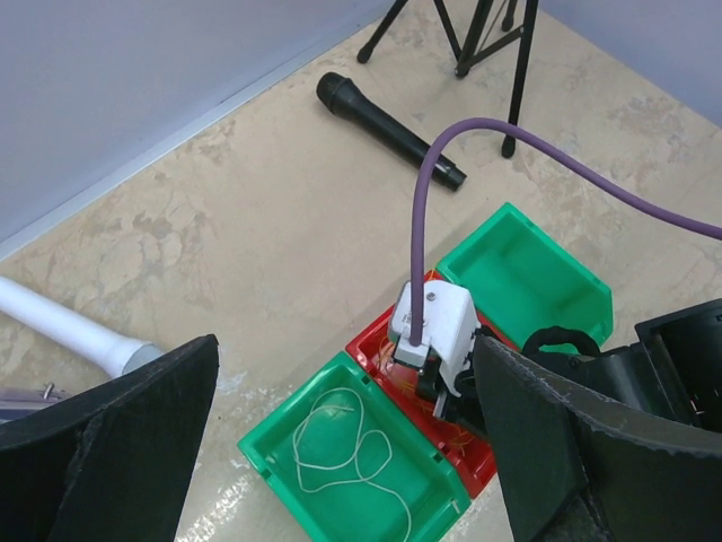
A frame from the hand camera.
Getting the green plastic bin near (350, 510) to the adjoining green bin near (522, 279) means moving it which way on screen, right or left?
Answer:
right
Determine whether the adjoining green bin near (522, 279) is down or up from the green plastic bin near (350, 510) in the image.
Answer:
up
